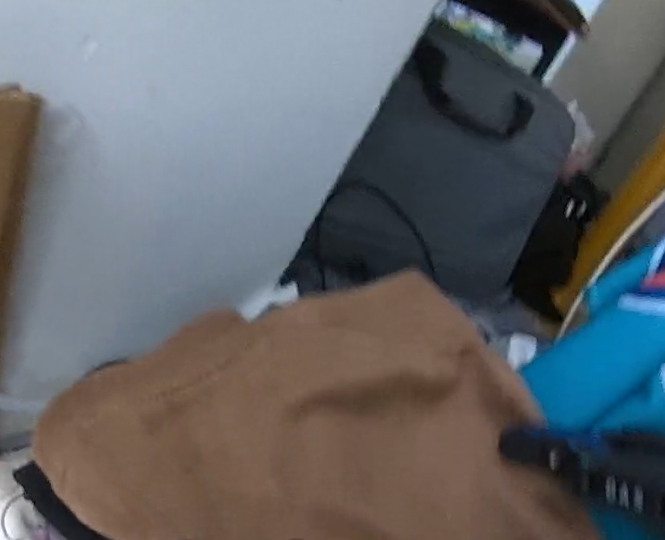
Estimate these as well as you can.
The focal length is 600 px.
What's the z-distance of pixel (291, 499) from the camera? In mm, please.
188 mm
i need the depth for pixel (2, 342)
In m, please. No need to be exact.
0.26 m
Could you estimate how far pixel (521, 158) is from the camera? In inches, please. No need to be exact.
26 in
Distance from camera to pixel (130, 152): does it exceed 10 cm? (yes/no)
Yes
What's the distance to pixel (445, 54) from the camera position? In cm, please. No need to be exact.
59 cm
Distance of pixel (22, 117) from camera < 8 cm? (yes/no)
No
